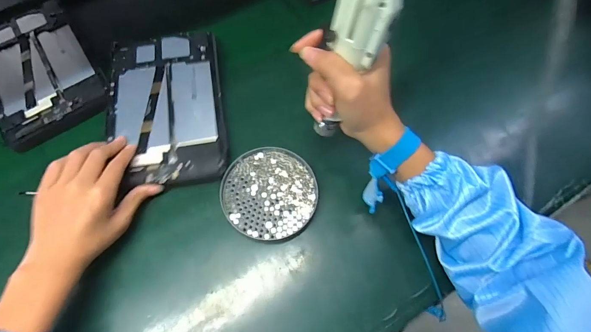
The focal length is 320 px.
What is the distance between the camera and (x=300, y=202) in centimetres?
38.4

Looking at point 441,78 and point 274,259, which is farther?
point 441,78

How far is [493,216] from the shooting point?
0.307 m

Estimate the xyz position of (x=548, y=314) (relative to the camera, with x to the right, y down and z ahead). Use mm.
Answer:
(189, 112, 265)

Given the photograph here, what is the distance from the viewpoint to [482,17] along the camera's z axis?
59.1cm

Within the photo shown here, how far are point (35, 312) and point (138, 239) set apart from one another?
0.115 m

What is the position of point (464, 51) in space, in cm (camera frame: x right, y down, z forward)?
(31.6, -21.8, 63.2)

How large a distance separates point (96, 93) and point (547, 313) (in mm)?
549

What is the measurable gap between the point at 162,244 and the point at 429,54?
642mm

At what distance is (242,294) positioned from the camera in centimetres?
35.5

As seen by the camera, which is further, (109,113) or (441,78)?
(441,78)

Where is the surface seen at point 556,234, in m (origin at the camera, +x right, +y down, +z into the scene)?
(0.216, 0.057, 0.291)

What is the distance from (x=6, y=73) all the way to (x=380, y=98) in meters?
0.540

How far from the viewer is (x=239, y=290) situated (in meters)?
0.356

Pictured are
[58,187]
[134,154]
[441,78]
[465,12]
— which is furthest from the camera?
[441,78]

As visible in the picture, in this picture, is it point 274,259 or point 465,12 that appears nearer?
point 274,259

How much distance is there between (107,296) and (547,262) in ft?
1.431

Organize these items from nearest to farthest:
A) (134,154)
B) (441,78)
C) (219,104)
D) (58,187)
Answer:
1. (58,187)
2. (134,154)
3. (219,104)
4. (441,78)

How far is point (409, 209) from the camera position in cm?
35.3

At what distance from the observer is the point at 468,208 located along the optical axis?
12.44 inches

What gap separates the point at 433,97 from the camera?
0.712 meters

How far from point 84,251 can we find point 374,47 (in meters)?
0.334

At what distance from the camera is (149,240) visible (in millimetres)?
370
